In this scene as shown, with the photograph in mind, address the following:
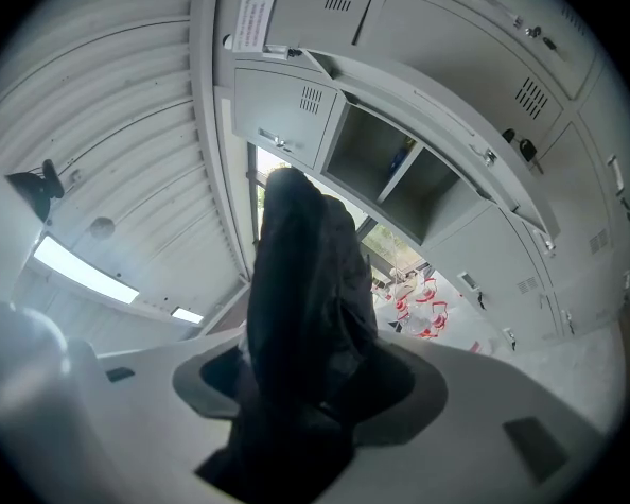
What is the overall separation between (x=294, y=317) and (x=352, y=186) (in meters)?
0.543

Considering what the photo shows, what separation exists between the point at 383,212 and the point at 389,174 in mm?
314

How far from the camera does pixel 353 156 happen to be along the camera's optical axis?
0.701m

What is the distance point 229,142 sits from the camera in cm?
129.5

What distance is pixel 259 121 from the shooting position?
0.470m

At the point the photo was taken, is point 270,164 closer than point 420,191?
No

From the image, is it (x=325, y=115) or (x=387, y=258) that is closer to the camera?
(x=325, y=115)

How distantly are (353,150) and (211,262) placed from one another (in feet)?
10.689

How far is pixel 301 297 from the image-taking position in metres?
0.068

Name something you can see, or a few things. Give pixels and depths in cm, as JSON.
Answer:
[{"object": "umbrella", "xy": [308, 300], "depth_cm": 7.0}]

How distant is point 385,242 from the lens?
1529mm

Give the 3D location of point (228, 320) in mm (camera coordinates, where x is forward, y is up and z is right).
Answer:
(4124, -2046, -2526)

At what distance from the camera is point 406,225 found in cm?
50.9

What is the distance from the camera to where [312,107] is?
0.362m

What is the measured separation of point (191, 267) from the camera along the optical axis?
2422 mm

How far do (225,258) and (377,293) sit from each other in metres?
3.164

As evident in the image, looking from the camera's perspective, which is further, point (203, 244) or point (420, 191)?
point (203, 244)

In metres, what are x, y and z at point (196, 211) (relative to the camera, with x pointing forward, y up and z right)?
(1.857, 0.561, -1.632)
